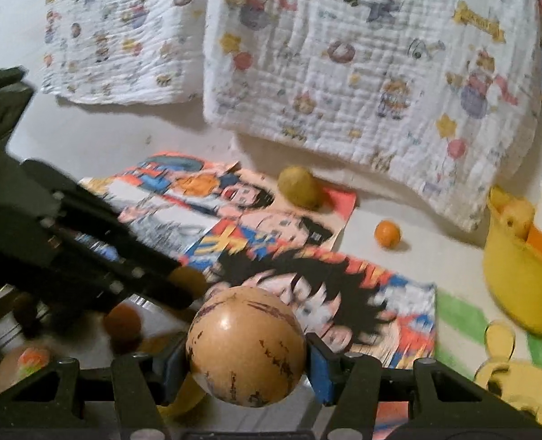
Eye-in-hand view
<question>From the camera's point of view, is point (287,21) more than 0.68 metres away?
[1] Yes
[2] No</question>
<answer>[2]</answer>
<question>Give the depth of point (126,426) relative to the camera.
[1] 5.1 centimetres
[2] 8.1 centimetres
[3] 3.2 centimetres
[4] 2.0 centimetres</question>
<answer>[1]</answer>
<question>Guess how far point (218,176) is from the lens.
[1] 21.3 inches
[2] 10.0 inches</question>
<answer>[1]</answer>
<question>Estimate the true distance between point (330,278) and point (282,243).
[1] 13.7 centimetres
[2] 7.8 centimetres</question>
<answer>[2]</answer>
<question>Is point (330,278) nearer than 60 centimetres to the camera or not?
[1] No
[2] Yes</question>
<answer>[2]</answer>
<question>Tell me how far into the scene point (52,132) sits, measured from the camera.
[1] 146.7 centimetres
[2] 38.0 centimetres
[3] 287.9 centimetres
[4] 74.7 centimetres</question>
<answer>[4]</answer>
